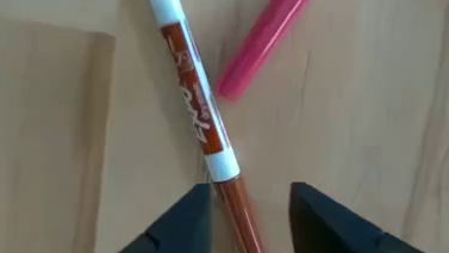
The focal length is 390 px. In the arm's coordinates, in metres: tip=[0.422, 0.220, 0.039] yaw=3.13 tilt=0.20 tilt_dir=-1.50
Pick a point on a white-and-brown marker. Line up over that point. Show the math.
White-and-brown marker: at (192, 96)
Where the gripper would land: (247, 162)
Error right in the picture ~ -0.020 m
Error up in the picture ~ 0.026 m
Picture right, in the arm's axes = (cos(yaw), sin(yaw)) = (cos(3.13), sin(3.13)) = (-1.000, 0.012)
Picture up, in the arm's axes = (-sin(yaw), cos(yaw)) = (-0.012, -1.000)
Move = error right * picture right + error up * picture up = -0.020 * (-1.000, 0.012) + 0.026 * (-0.012, -1.000) = (0.020, -0.026) m
Target = tip + move = (0.422, 0.220) + (0.020, -0.026) = (0.442, 0.194) m
Length of the move = sqrt(0.020**2 + (-0.026)**2) = 0.033 m
Lined up already (within 0.02 m)? 0.033 >= 0.02, so no
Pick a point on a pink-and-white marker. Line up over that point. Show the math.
Pink-and-white marker: at (276, 18)
Where the gripper would land: (247, 162)
Error right in the picture ~ 0.009 m
Error up in the picture ~ 0.052 m
Picture right, in the arm's axes = (cos(yaw), sin(yaw)) = (cos(3.13), sin(3.13)) = (-1.000, 0.012)
Picture up, in the arm's axes = (-sin(yaw), cos(yaw)) = (-0.012, -1.000)
Move = error right * picture right + error up * picture up = 0.009 * (-1.000, 0.012) + 0.052 * (-0.012, -1.000) = (-0.010, -0.052) m
Target = tip + move = (0.422, 0.220) + (-0.010, -0.052) = (0.412, 0.168) m
Length of the move = sqrt((-0.010)**2 + (-0.052)**2) = 0.053 m
Lined up already (within 0.02 m)? 0.053 >= 0.02, so no
